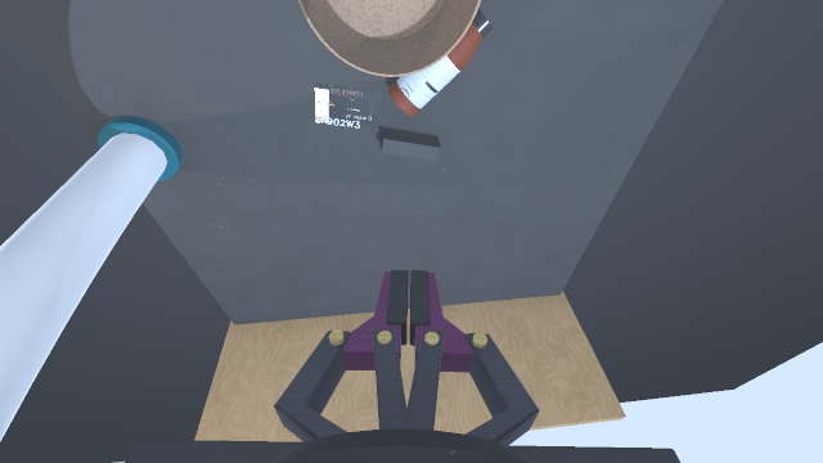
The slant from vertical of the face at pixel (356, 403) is 0°.
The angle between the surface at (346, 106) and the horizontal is 0°.
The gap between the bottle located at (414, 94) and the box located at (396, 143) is 36 mm.
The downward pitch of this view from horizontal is 44°.
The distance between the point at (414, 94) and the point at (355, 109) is 94 mm.
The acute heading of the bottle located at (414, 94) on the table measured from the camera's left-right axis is 43°.
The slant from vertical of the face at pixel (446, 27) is 5°.
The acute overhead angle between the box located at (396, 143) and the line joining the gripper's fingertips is 12°.
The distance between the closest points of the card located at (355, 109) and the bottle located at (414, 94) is 16 mm.
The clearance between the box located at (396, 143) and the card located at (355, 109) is 6 mm.
